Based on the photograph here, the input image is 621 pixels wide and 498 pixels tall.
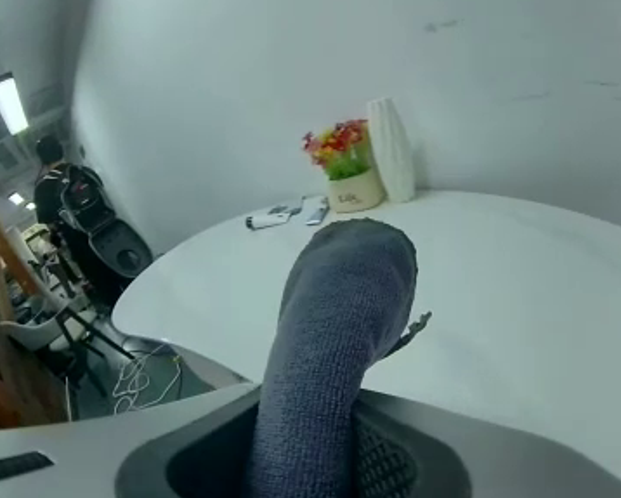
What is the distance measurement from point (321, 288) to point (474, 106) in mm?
504

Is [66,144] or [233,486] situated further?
[66,144]

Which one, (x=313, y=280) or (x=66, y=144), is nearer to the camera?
(x=313, y=280)

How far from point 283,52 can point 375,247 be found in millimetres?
665

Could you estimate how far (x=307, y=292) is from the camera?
101 millimetres

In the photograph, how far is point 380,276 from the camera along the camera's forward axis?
0.343ft

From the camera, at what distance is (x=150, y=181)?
155.9 cm

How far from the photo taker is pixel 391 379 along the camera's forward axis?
22.3cm

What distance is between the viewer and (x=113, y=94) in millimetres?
1248

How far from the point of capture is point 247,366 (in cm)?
29.2

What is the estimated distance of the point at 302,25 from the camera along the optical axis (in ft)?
1.62

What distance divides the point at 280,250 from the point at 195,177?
850 millimetres

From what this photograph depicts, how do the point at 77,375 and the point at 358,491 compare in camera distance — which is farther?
the point at 77,375

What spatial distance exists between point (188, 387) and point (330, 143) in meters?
1.45

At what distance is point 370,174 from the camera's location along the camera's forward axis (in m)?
0.54

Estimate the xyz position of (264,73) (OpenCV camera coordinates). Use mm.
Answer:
(-119, -471, 629)

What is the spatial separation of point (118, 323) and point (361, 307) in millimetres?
637

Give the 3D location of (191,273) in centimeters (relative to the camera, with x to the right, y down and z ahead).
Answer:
(-29.4, 5.9, 61.2)

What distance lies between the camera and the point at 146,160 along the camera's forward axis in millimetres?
1418

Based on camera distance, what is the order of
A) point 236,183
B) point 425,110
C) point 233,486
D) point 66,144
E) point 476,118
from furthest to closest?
point 66,144 → point 236,183 → point 425,110 → point 476,118 → point 233,486

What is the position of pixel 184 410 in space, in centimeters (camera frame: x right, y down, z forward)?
(-4.0, 5.2, 7.1)

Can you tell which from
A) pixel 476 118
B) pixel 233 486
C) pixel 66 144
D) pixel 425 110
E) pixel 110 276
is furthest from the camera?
pixel 66 144

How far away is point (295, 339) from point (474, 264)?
1.020ft
